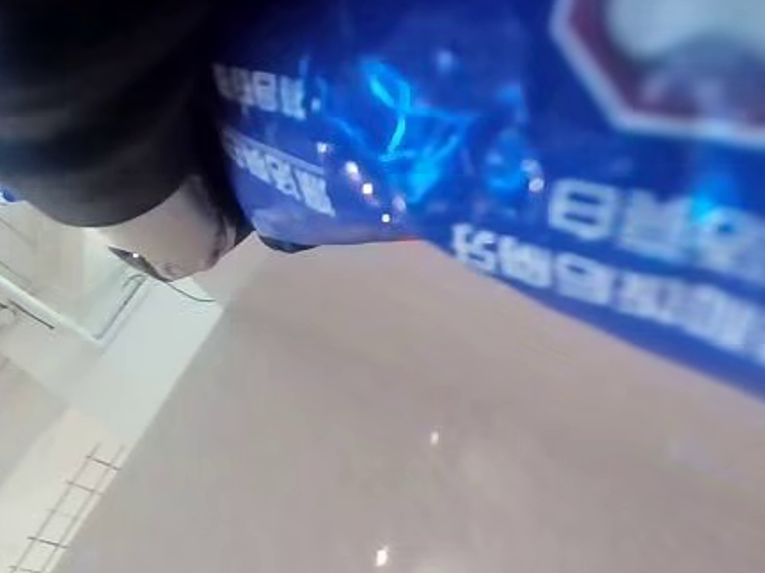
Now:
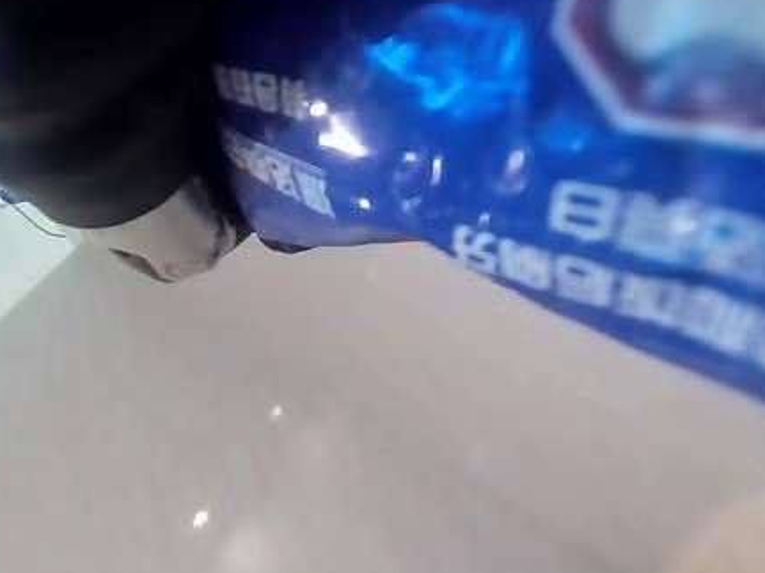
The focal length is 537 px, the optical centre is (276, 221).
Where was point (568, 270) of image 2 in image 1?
on the gripper
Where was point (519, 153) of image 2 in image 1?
moved
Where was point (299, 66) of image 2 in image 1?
on the gripper
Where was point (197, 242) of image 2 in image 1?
on the gripper
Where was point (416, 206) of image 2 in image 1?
on the gripper
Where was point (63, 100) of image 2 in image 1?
on the gripper
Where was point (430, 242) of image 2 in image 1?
on the gripper
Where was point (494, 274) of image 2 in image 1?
on the gripper
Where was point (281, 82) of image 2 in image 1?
on the gripper
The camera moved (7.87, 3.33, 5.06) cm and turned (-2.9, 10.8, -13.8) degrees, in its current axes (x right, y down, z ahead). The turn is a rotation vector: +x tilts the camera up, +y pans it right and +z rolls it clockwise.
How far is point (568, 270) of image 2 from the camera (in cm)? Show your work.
Same point in image 1: it moves with the camera, so can't triangulate
Depth: about 4.9 cm
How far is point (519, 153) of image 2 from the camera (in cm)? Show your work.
Same point in image 1: it moved, so can't triangulate
Depth: about 4.8 cm
